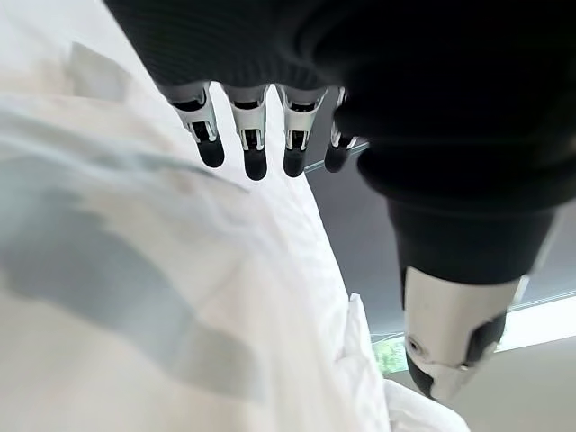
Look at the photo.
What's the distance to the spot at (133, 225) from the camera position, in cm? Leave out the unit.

11.7

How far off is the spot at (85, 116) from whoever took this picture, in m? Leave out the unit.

0.108

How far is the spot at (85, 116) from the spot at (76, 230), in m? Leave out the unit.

0.046

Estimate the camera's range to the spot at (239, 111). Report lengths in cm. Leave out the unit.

13.3

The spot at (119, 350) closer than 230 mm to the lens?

yes

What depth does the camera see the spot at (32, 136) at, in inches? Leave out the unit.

3.5

